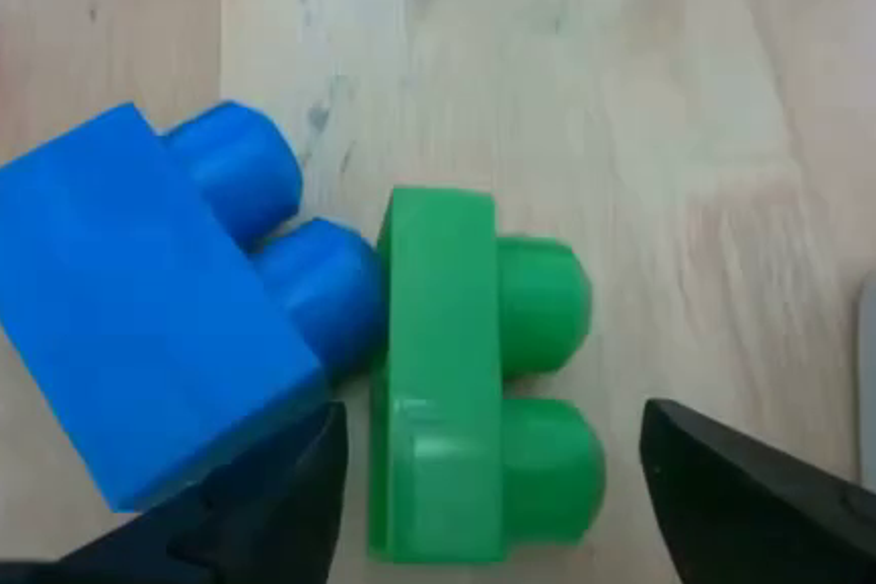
If the aim is to nudge the blue block at (132, 311) so it ends up nearer the green block at (467, 402), should the gripper contact the blue block at (132, 311) on its right or left side from the camera's perspective?
=> left
After rotating the image 180 degrees, does the green block at (467, 402) appear to the left of the blue block at (132, 311)?
=> yes
If a loop walks image rows from top to bottom, which of the green block at (467, 402) or the blue block at (132, 311) does it hit first?
=> the blue block
If objects were handed over in order from the top of the image to the bottom, which of the blue block at (132, 311) or the green block at (467, 402) would be handed over first?
=> the blue block
